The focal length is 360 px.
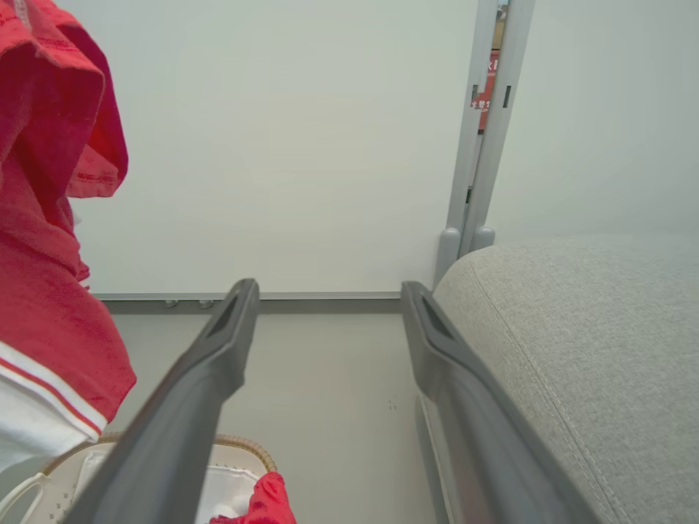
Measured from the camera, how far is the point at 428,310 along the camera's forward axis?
9.9 cm

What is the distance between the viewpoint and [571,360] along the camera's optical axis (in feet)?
0.995

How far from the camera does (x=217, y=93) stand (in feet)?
1.956

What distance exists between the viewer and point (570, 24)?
0.578m

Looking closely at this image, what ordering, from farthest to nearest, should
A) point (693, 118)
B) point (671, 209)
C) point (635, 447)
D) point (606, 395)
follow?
point (671, 209)
point (693, 118)
point (606, 395)
point (635, 447)

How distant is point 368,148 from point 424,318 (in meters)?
0.607

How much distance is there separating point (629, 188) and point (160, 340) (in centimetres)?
101.9

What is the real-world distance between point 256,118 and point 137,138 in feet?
0.748

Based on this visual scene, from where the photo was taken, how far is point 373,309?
2.894 ft

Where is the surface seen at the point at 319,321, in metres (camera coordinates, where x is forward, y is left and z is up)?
(0.843, 0.071, -0.140)

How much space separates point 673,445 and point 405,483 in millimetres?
391

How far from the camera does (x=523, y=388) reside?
308 mm

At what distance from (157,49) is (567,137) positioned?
28.56 inches

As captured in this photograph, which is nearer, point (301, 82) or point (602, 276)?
point (602, 276)

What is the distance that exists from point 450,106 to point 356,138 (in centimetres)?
16.8

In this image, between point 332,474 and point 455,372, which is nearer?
point 455,372

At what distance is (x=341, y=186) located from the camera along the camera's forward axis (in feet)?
2.271

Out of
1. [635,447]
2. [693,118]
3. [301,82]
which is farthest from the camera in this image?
[693,118]

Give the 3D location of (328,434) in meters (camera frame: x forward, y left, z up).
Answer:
(0.602, 0.035, -0.291)

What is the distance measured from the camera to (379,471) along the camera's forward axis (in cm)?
55.0

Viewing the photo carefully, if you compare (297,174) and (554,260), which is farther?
(297,174)

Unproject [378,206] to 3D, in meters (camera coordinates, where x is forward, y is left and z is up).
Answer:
(0.716, -0.058, 0.110)

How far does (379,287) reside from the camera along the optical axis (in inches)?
31.97
